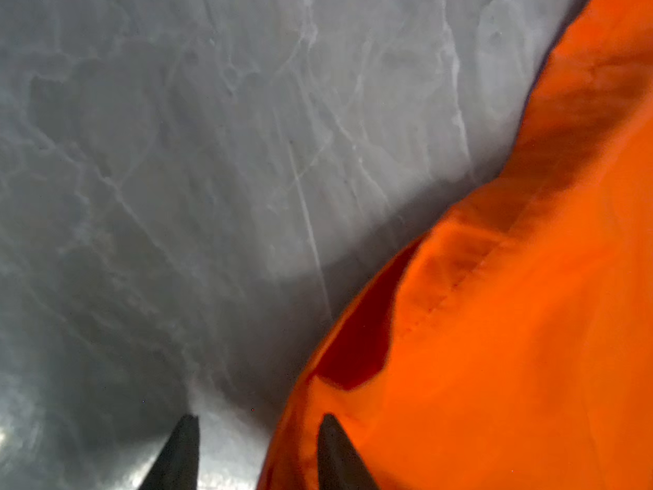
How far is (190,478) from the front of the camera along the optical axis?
7.7 cm

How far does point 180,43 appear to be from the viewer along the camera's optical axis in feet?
0.276

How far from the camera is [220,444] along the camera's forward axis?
10.2cm

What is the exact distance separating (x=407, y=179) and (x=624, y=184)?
12.7 centimetres

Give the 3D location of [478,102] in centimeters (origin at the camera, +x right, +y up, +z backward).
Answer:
(5.5, 5.0, -14.3)

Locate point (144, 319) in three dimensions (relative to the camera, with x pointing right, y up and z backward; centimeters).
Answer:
(-4.9, -1.9, -8.7)

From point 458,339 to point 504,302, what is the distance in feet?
0.082

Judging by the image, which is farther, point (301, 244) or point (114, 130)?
point (301, 244)

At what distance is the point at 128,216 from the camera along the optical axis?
8.2 centimetres

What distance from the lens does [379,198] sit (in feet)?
0.406

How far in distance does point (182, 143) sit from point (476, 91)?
4.38 inches

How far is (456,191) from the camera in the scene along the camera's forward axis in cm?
14.2

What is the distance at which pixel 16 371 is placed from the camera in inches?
2.83

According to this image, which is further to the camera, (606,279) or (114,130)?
(606,279)

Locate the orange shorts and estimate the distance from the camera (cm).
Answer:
(539, 299), 16.5 cm

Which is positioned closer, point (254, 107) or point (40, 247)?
point (40, 247)

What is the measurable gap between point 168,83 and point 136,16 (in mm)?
16

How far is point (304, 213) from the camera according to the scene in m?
0.109
